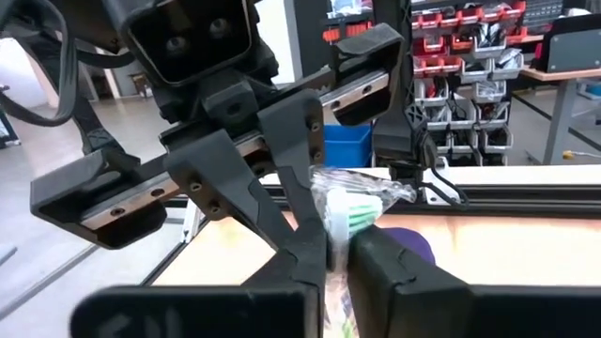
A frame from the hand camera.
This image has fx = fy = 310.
Weighing the spot at pixel (229,23) against the spot at pixel (430,90) for camera distance, the nearer is the spot at pixel (229,23).
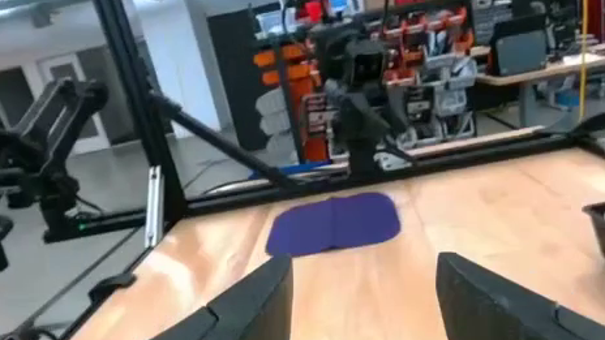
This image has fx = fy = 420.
Weighing the spot at pixel (194,8) against the spot at pixel (436,214) for camera distance, the nearer is the spot at pixel (436,214).
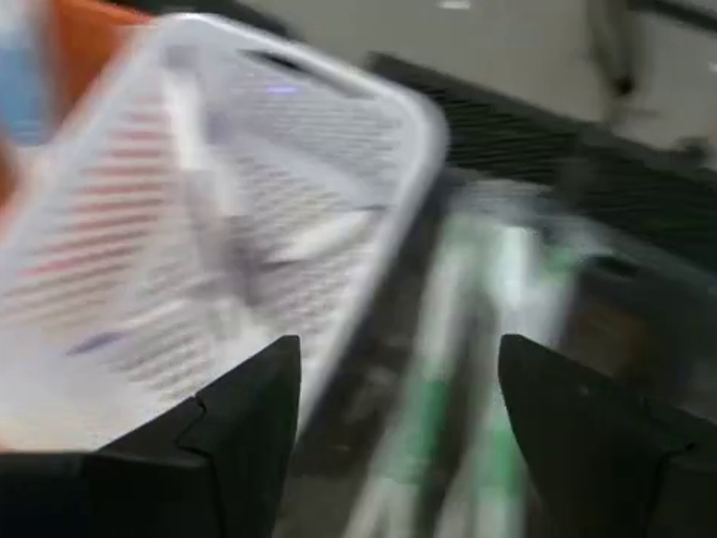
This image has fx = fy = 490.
Weighing the spot at pixel (619,387) against the spot at pixel (139,60) for camera distance, the nearer is the spot at pixel (619,387).
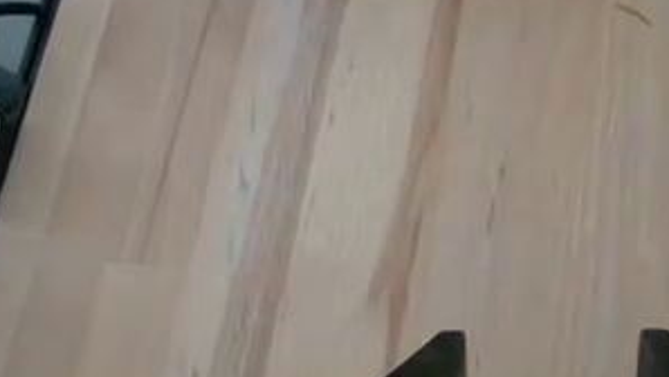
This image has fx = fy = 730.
Weighing the spot at pixel (636,200) against the spot at pixel (34,227) for camera distance, the nearer is the spot at pixel (636,200).
